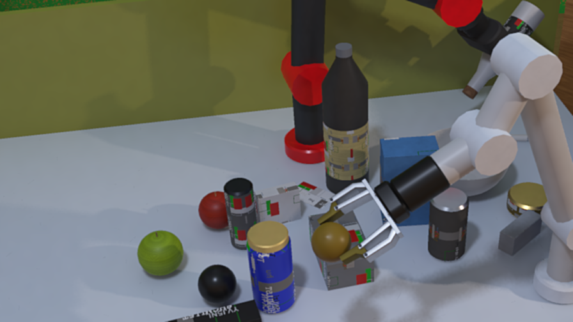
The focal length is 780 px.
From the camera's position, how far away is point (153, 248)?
53.61 inches

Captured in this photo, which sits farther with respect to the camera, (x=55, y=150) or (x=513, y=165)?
(x=55, y=150)

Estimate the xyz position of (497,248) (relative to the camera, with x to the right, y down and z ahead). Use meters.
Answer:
(0.380, 0.159, 1.404)

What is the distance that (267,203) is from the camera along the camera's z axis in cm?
146.4

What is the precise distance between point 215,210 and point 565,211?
0.62 m

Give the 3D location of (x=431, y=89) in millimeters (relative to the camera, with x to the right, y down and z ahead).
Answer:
(348, -171, 1871)

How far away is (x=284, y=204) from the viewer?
1.48m

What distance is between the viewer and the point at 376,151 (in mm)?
1683

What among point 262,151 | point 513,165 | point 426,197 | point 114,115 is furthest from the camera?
point 114,115

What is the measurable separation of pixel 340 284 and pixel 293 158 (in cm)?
39.9

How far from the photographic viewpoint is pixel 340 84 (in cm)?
142.7

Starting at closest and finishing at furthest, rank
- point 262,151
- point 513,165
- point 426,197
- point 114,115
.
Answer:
point 426,197, point 513,165, point 262,151, point 114,115

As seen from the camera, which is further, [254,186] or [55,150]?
[55,150]

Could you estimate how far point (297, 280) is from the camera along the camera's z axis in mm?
1372

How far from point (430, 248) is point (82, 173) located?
774 millimetres

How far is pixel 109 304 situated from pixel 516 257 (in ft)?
2.36

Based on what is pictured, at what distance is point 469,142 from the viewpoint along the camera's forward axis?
1.05 m

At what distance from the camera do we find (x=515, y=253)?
1387 millimetres

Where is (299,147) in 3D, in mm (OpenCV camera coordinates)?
(28, -29, 1654)

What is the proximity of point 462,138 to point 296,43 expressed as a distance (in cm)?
55.9

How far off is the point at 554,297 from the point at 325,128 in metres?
0.51

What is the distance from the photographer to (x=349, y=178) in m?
1.53

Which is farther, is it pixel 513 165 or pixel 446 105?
pixel 446 105
